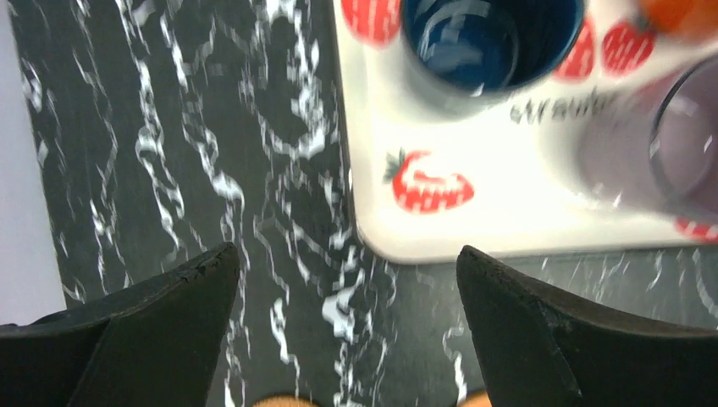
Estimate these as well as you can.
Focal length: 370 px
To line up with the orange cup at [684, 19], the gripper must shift right.
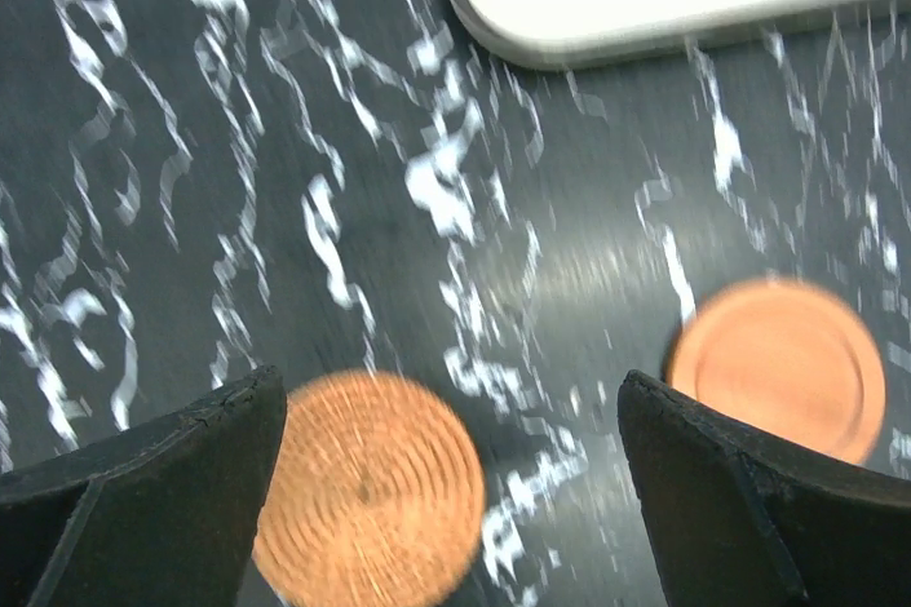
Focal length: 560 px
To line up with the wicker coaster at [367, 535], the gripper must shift left.
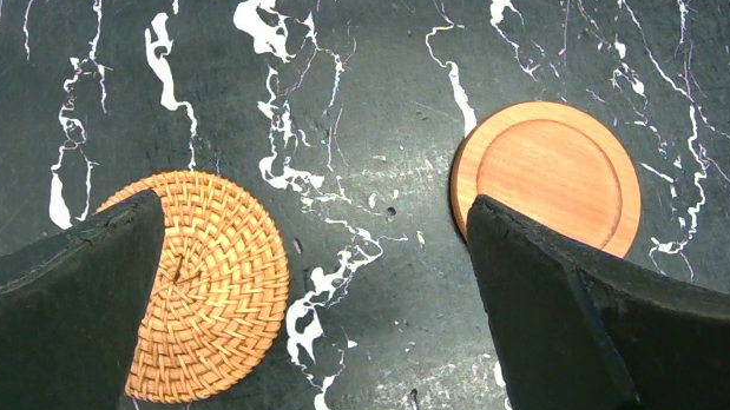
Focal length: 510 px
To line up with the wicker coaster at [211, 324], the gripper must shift left.
